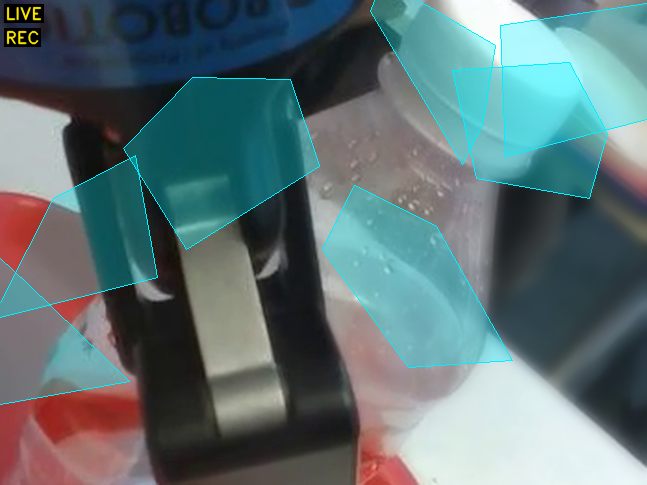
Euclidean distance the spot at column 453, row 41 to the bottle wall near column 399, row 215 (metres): 0.038
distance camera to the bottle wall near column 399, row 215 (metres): 0.235
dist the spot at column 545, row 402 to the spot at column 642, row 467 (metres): 0.067
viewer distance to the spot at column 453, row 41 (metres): 0.233
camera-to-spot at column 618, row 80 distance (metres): 1.341
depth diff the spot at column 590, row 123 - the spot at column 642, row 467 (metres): 0.553
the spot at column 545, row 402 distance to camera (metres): 0.626
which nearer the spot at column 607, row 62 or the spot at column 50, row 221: spot at column 50, row 221
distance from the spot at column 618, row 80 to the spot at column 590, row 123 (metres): 0.184
